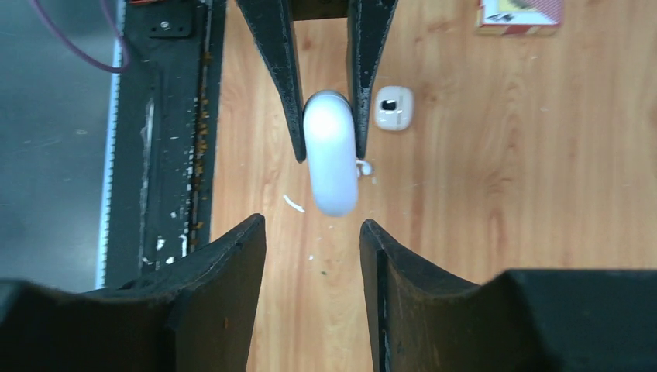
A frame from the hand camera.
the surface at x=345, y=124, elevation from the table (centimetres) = 27.7
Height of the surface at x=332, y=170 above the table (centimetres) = 27.0
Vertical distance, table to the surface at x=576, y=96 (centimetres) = 0.0
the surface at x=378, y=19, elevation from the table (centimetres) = 29.4
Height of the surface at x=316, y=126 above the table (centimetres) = 28.0
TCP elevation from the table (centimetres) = 27.5
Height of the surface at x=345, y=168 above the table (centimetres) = 26.9
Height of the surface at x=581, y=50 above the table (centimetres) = 0.0
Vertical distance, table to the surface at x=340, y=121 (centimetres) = 27.9
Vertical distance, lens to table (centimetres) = 42.2
